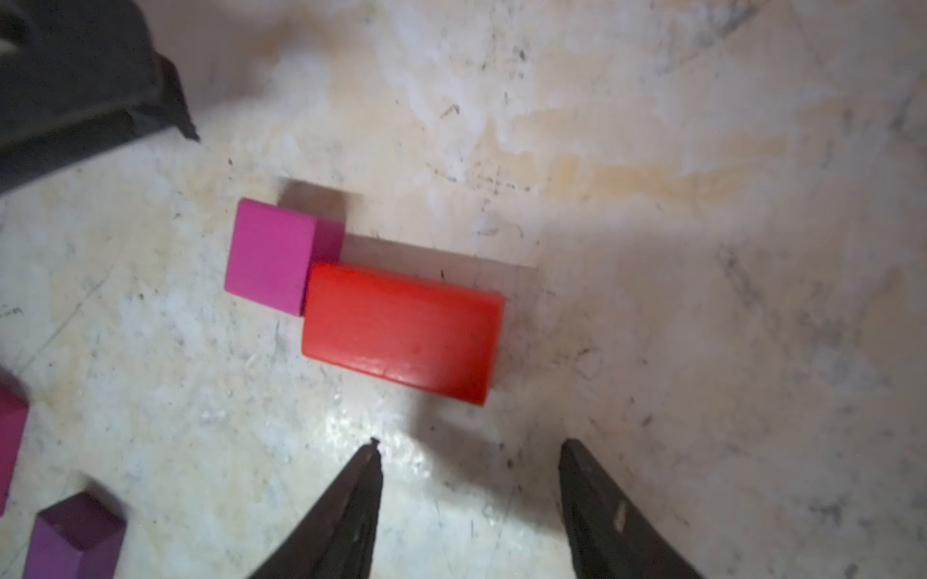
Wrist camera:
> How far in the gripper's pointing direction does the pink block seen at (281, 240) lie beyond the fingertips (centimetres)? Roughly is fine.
4 cm
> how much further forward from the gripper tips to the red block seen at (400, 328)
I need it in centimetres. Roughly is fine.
2 cm
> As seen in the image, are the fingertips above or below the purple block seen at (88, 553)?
Above
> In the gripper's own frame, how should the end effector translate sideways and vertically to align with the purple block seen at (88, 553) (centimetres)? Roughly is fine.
Left 15 cm / down 6 cm
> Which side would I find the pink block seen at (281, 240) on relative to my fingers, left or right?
Left
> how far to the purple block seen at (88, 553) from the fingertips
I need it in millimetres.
165 mm
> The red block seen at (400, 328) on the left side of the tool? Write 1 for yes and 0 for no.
1
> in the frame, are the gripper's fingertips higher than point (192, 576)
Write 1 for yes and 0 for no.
1
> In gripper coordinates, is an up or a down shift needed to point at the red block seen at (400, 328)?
Up
